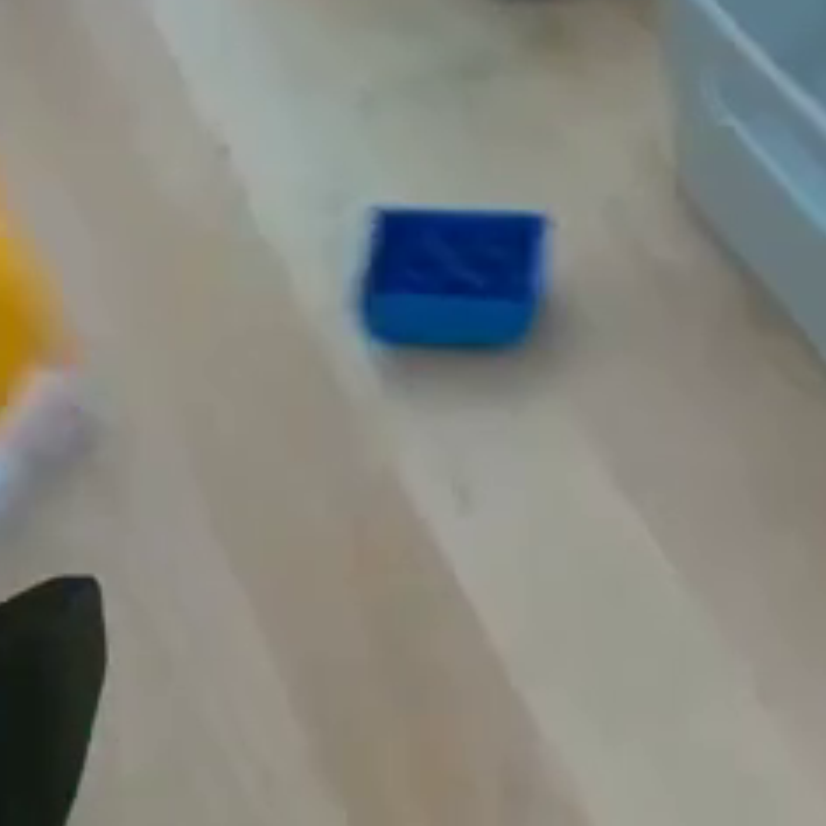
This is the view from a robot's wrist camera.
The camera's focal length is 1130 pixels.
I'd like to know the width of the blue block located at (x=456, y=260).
approximately 4.7 cm

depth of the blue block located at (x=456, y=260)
approximately 30.0 cm

